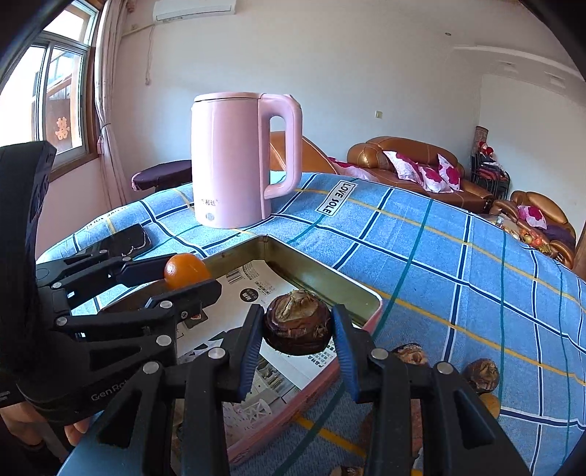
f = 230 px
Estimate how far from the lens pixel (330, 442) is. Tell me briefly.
0.4 feet, roughly.
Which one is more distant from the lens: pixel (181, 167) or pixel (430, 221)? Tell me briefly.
My answer is pixel (181, 167).
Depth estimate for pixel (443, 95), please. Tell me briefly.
The camera is 7.2 feet from pixel (443, 95).
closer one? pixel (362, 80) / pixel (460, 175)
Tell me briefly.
Closer: pixel (362, 80)
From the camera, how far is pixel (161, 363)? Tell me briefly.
Approximately 0.2 feet.
